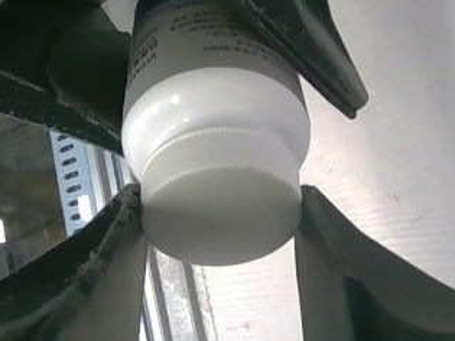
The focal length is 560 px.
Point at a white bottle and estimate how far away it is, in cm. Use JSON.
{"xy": [215, 136], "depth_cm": 12.7}
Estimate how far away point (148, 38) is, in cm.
15.5
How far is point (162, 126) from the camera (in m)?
0.14
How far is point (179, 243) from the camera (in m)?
0.14
